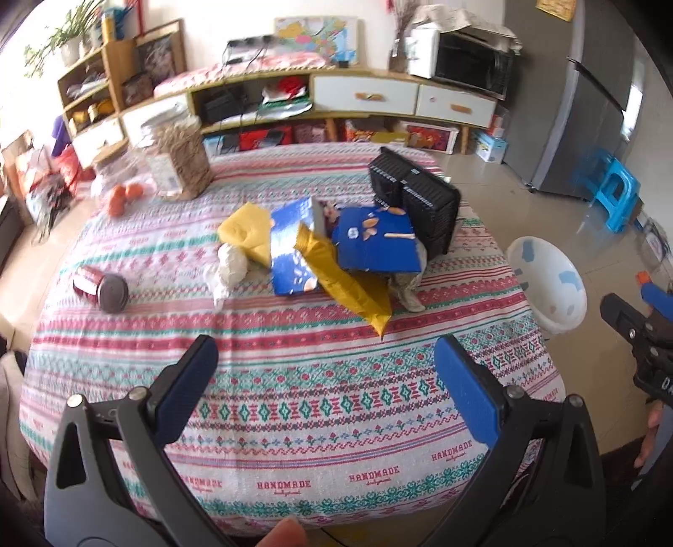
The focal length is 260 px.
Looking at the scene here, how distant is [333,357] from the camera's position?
225 mm

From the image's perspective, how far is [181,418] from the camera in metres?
0.071

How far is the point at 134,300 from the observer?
25.5cm

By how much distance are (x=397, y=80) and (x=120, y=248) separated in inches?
45.58

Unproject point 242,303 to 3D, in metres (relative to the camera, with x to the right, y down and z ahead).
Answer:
(-0.087, 0.041, 0.262)

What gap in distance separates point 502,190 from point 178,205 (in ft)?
4.293

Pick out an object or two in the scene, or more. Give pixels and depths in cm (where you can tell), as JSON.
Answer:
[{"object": "yellow snack bag", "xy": [349, 277], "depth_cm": 20.4}, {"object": "yellow sponge", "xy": [245, 236], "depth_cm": 28.8}, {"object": "patterned tablecloth", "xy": [295, 420], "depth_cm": 18.6}, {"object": "red can", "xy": [101, 285]}, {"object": "blue carton", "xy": [374, 241], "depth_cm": 22.5}, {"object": "black basket", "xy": [417, 197], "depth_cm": 23.3}]

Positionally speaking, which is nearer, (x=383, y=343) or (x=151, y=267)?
(x=383, y=343)

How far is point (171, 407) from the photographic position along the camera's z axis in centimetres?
6.7

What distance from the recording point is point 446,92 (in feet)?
3.016

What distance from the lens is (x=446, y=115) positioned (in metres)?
1.024

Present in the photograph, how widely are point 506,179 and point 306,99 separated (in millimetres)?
1099

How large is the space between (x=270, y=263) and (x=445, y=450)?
0.831ft

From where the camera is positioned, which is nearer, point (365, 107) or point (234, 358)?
point (234, 358)

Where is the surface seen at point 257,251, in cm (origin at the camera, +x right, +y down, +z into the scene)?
(-7.4, -1.5, 27.7)

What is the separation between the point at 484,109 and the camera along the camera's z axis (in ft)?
3.191

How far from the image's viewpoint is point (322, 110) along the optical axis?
0.987 meters
